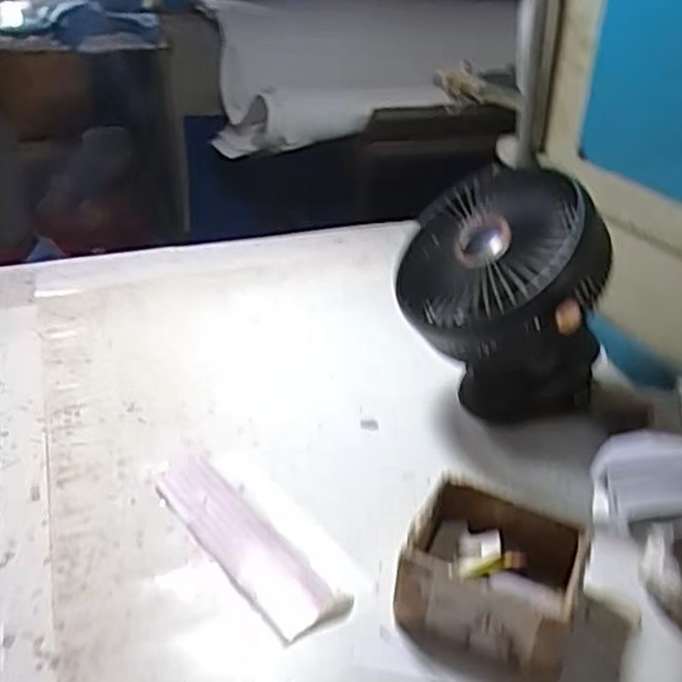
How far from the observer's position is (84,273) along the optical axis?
1058 mm

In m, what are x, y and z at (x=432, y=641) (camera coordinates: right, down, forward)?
(0.065, 0.214, 0.529)

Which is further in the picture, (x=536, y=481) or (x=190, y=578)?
(x=536, y=481)

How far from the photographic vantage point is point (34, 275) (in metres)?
1.039

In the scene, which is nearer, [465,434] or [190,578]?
[190,578]

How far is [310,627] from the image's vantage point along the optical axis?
0.540 m

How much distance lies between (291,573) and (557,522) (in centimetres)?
20.7

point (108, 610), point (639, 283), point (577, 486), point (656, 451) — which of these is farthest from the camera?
point (639, 283)

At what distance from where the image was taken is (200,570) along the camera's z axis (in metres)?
0.593

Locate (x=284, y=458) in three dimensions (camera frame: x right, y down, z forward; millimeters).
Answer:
(-55, 113, 719)

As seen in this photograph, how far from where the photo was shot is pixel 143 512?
64.4 cm

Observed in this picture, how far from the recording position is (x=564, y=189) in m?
0.669

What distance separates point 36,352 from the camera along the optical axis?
875 millimetres

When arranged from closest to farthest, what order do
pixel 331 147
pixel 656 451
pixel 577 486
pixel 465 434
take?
pixel 656 451
pixel 577 486
pixel 465 434
pixel 331 147

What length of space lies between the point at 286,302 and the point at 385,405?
0.250 meters

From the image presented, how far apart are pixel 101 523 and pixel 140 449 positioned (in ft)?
0.324

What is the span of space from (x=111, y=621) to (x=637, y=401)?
1.825 feet

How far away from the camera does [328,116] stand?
2178mm

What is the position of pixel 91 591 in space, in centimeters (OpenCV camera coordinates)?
(-18.8, 18.9, 56.4)

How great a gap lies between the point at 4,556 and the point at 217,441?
207 mm

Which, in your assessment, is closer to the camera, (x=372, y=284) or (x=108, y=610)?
(x=108, y=610)

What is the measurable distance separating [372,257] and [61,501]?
0.666 m

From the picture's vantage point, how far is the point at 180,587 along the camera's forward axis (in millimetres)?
575
